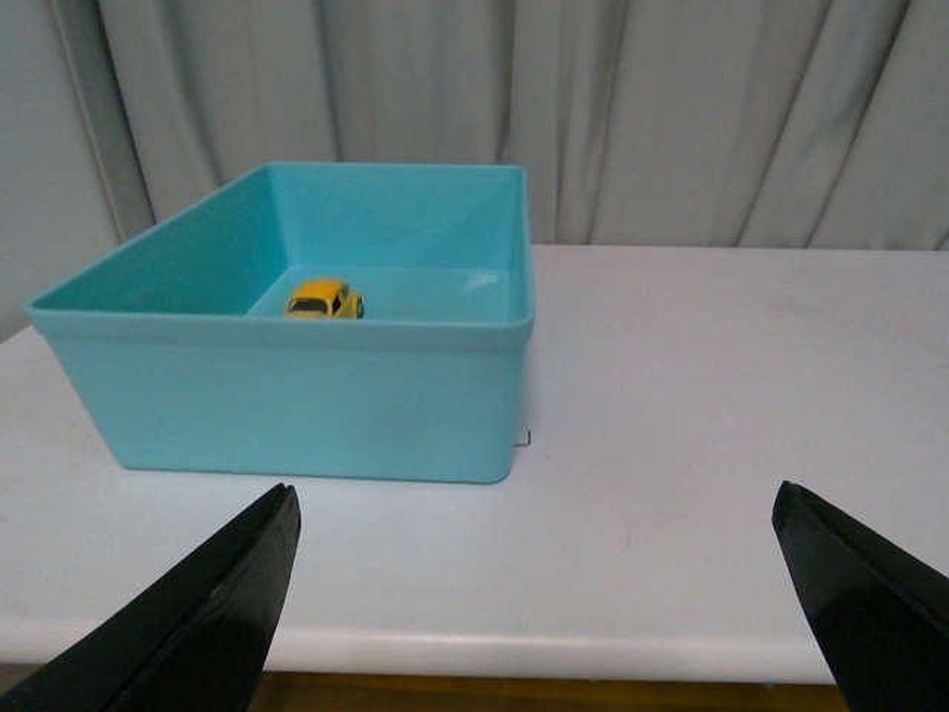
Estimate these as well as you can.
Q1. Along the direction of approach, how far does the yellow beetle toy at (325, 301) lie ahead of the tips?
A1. Estimated 34.7 centimeters.

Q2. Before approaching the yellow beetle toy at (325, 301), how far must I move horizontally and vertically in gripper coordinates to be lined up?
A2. It's 12.4 centimeters left and 11.9 centimeters down.

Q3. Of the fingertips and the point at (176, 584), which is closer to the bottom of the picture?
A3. The point at (176, 584) is closer to the bottom edge than the fingertips.

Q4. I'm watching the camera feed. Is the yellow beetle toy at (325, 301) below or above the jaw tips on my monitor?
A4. In the camera image, the yellow beetle toy at (325, 301) is above the jaw tips.

